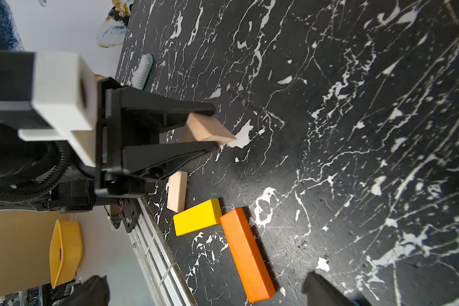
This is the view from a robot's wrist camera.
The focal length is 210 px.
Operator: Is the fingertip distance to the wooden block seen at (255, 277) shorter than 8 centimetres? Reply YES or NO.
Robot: NO
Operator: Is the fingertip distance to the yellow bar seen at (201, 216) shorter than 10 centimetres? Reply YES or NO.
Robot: NO
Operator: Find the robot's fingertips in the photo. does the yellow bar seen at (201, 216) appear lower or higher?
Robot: higher
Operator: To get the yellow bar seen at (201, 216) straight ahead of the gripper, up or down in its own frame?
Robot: down
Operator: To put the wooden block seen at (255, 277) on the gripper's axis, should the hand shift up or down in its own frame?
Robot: down
